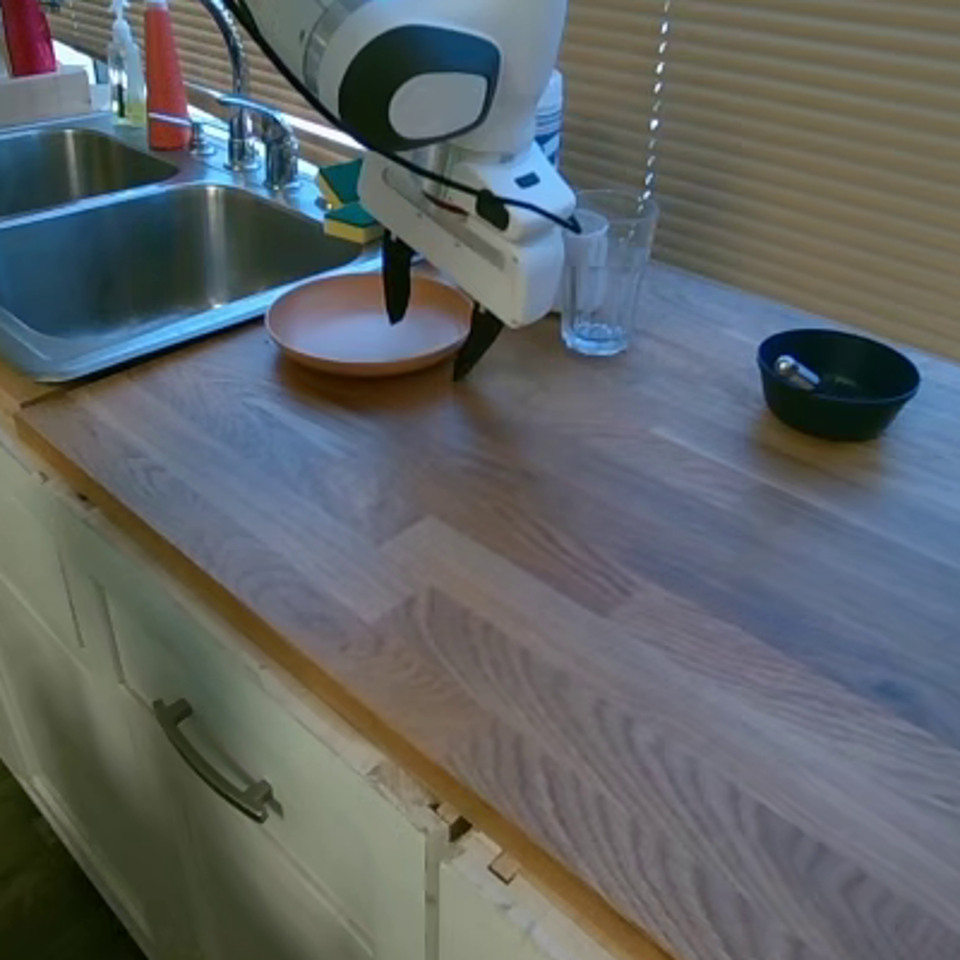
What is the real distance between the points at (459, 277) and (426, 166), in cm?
9.6
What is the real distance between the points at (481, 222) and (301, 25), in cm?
18.1
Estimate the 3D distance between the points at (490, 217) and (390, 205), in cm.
13.2
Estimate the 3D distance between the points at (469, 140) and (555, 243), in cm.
9.7
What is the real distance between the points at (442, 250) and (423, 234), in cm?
2.3
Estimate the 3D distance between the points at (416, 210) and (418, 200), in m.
0.008
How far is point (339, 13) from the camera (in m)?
0.562
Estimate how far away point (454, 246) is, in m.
0.725
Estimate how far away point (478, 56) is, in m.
0.570
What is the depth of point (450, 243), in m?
0.728
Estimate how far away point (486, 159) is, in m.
0.652
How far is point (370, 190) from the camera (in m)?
0.776
